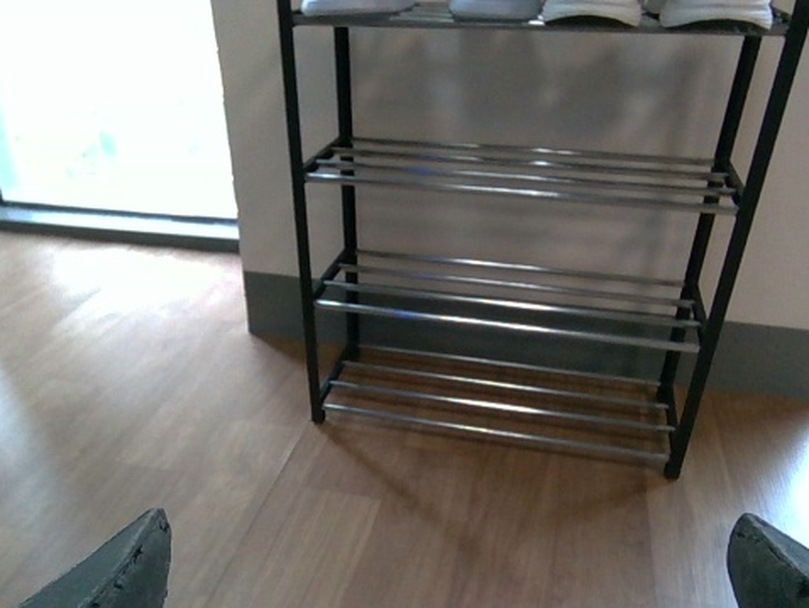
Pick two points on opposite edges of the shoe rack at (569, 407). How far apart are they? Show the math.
Real size ≈ 52.6 cm
Edges: (295, 222), (752, 222)
Size in the image = 752 - 295 = 457 px
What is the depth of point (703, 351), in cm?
80.4
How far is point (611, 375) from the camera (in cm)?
109.2
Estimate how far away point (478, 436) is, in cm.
96.2
